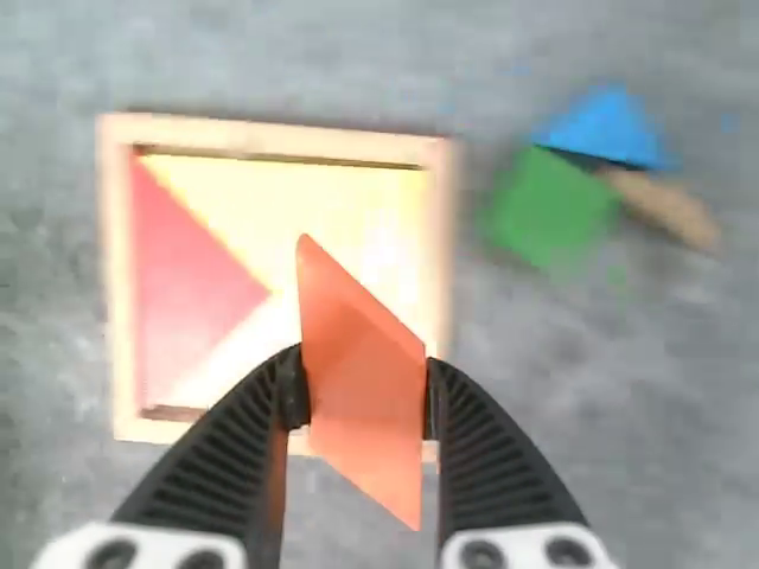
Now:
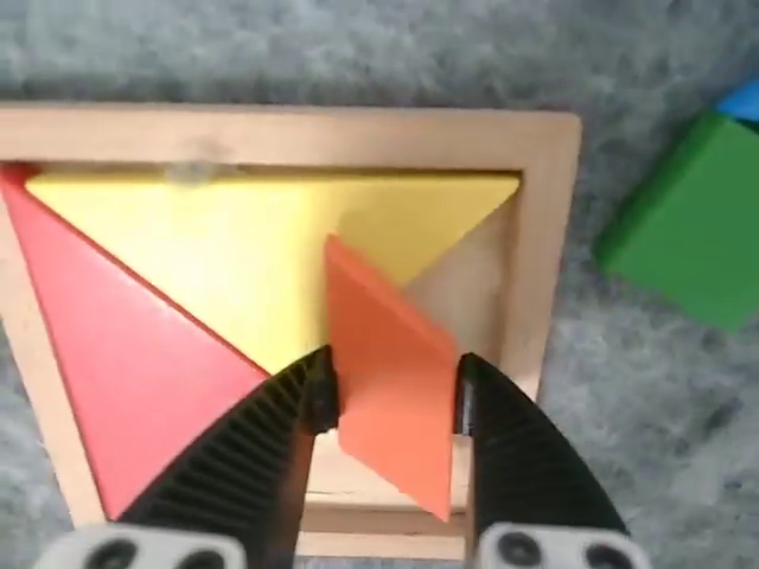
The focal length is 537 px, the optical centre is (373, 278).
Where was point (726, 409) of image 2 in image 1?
[576, 345]
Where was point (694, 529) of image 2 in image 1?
[570, 450]
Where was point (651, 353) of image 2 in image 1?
[519, 301]
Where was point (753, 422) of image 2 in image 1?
[595, 355]
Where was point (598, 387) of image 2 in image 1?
[489, 325]
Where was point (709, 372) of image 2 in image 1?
[559, 315]
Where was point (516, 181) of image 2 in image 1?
[424, 173]
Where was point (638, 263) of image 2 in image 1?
[499, 228]
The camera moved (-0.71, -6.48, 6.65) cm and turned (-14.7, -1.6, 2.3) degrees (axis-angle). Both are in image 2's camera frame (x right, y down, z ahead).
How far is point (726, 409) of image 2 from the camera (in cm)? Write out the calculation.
Same point in image 1: (576, 345)
Lens distortion: small
Corrected for the turn = (576, 345) rotated by (14.7, 1.6, -2.3) degrees = (594, 198)
Parallax in y = 198 - 409 = -211 px
Pixels from centre = 198 - 278 = -80 px
Depth = (focal length · move down - pixels from centre · move ahead) / parallax = (537 · (-6.48) - (-80) · 6.65) / (-211) = (-3479.76 - (-532)) / (-211) = -2947.76 / (-211) = 14.0 cm
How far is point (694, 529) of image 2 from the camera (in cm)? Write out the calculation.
Same point in image 1: (570, 450)
Lens distortion: small
Corrected for the turn = (570, 450) rotated by (14.7, 1.6, -2.3) degrees = (582, 300)
Parallax in y = 300 - 529 = -229 px
Pixels from centre = 300 - 278 = 22 px
Depth = (focal length · move down - pixels from centre · move ahead) / parallax = (537 · (-6.48) - 22 · 6.65) / (-229) = (-3479.76 - 146.3) / (-229) = -3626.06 / (-229) = 15.8 cm
